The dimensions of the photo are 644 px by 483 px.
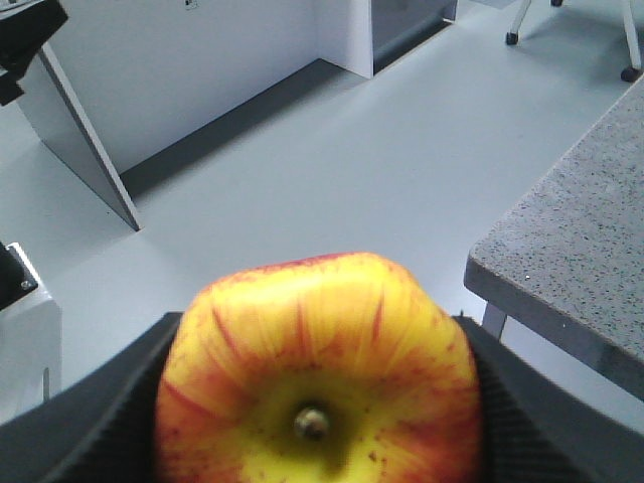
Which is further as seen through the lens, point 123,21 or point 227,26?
point 227,26

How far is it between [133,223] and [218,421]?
167.5cm

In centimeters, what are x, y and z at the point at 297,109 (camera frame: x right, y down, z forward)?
(-10.4, -48.2, 207.4)

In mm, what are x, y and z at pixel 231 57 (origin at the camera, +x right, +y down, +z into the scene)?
(-361, -669, 2002)

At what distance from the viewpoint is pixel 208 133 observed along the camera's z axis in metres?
2.017

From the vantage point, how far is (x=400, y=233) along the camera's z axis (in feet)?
5.061

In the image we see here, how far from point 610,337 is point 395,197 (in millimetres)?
1329

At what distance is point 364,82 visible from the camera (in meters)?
2.161

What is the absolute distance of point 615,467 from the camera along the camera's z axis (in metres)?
0.061

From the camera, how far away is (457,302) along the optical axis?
53.31 inches

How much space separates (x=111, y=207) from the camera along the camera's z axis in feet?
5.726

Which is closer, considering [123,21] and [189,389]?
[189,389]

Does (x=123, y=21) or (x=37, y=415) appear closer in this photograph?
(x=37, y=415)

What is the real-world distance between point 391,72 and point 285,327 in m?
2.233

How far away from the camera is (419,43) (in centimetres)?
235.1

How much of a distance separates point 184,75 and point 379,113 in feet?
2.508

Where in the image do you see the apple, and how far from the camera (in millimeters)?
(317, 372), 87 millimeters

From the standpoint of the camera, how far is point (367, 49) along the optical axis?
2123 mm
